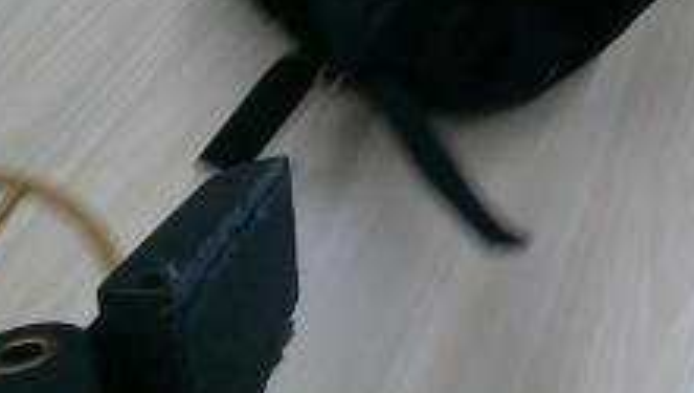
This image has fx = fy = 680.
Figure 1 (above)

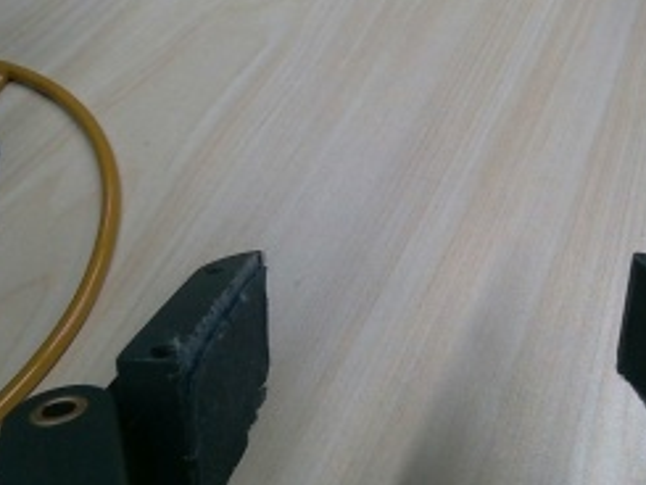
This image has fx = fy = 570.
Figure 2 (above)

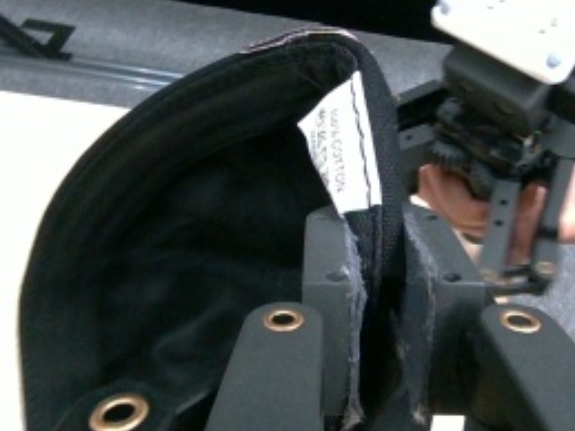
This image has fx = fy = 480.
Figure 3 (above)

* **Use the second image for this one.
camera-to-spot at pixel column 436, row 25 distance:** 21.6cm
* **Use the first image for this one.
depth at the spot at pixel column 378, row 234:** 24.3cm
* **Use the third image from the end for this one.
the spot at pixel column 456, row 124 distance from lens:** 26.1cm
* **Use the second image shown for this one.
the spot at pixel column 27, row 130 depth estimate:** 20.1cm
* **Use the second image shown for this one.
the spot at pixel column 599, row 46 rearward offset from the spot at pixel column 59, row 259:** 3.1cm
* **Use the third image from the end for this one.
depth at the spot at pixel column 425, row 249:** 23.7cm
